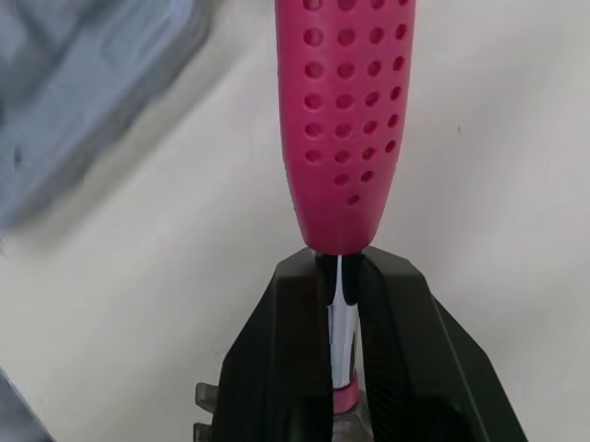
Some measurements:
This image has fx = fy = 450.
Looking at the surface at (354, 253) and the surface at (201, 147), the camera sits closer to the surface at (354, 253).
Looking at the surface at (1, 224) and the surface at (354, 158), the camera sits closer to the surface at (354, 158).
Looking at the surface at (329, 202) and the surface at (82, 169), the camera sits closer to the surface at (329, 202).
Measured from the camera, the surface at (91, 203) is 16 cm away.
